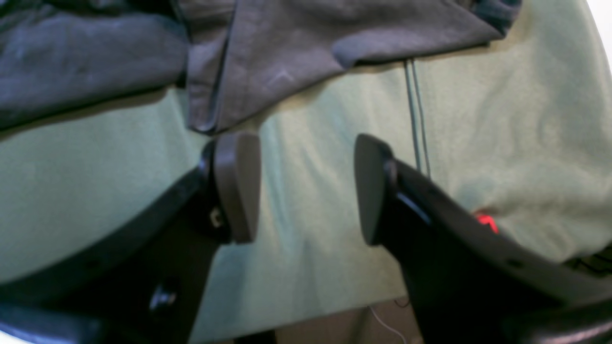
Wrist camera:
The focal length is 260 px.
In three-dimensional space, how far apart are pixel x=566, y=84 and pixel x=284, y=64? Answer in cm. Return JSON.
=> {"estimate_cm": 22.7}
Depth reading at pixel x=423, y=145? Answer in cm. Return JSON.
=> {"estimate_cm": 19.8}
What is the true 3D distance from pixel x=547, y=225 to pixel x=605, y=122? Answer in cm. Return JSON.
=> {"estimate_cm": 9.8}
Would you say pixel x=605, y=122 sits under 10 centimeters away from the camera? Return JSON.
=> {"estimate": false}
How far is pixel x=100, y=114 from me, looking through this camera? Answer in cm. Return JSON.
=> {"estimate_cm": 18.5}
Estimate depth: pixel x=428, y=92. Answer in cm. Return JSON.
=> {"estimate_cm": 20.1}
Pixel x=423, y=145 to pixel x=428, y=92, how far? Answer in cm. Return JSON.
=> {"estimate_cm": 4.2}
